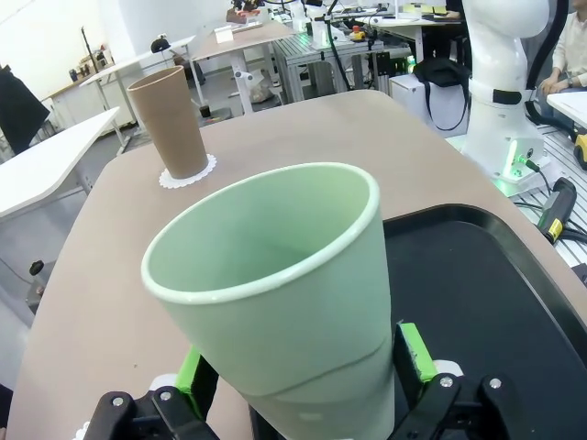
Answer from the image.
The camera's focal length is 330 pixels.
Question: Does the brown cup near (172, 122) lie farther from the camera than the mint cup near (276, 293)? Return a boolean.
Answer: true

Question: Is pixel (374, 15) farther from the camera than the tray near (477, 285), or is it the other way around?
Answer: pixel (374, 15)

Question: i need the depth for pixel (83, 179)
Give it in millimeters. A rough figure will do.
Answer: about 922 mm

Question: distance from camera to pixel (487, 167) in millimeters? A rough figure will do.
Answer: about 562 mm

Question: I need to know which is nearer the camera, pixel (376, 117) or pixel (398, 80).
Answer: pixel (376, 117)

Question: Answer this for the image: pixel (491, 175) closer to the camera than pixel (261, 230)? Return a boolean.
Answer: false

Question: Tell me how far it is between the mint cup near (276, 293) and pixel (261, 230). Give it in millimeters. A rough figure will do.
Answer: about 70 mm

